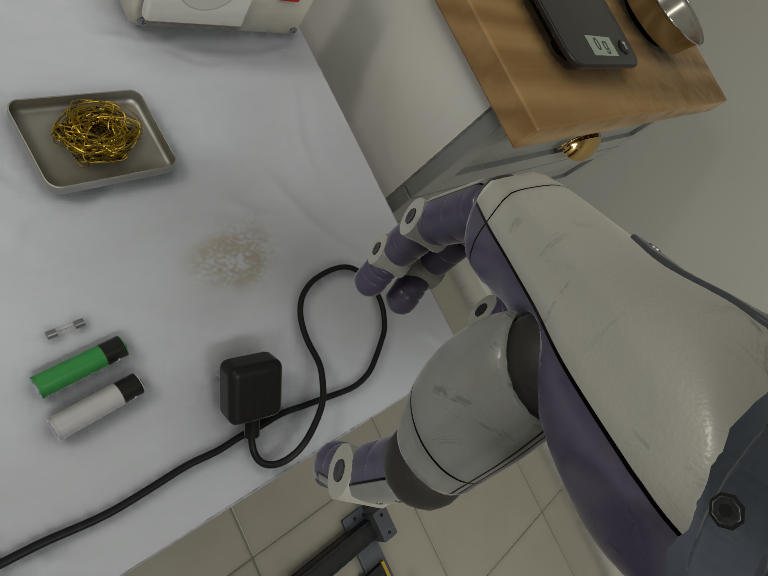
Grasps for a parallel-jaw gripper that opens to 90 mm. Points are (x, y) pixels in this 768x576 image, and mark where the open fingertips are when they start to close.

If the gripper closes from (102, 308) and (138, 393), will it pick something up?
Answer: No

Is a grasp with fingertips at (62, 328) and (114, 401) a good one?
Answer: No

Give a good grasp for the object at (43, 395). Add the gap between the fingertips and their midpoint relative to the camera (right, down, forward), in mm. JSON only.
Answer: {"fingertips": [[3, 401], [144, 338]], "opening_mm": 77, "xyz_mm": [-178, 47, 286]}

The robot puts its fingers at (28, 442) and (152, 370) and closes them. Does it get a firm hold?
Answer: Yes

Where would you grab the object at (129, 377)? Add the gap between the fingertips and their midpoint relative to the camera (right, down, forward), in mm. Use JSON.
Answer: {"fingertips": [[25, 439], [156, 375]], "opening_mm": 72, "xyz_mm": [-167, 68, 284]}

